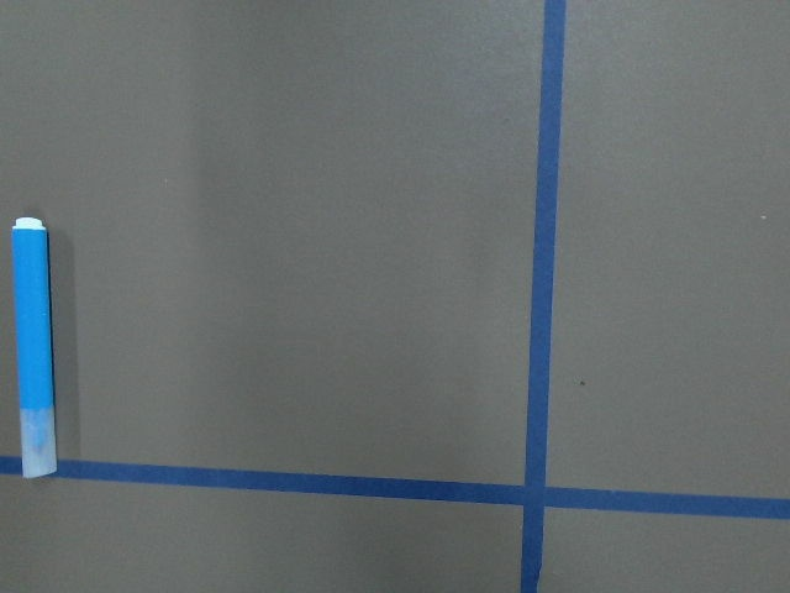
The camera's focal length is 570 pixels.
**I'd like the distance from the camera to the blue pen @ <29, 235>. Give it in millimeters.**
About 290 millimeters

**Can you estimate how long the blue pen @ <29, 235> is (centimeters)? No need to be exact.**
About 14 centimeters

